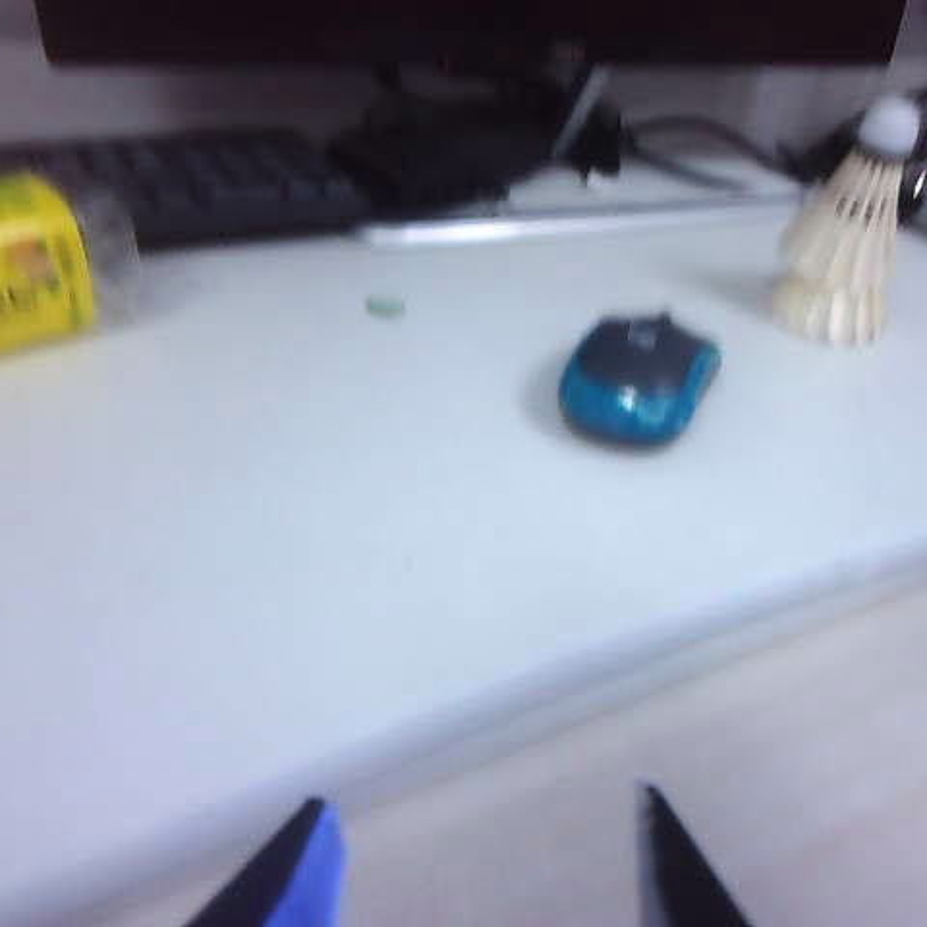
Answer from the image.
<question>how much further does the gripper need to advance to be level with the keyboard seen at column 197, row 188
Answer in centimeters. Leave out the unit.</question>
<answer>38.8</answer>
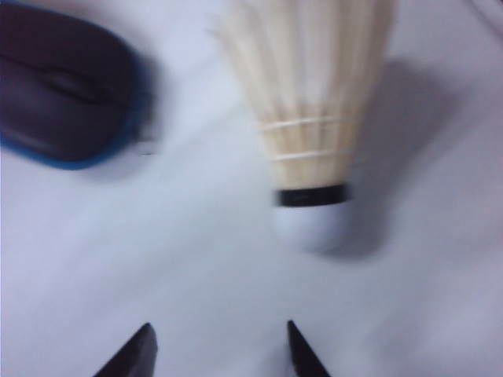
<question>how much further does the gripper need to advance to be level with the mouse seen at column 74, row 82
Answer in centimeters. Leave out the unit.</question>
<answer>6.7</answer>
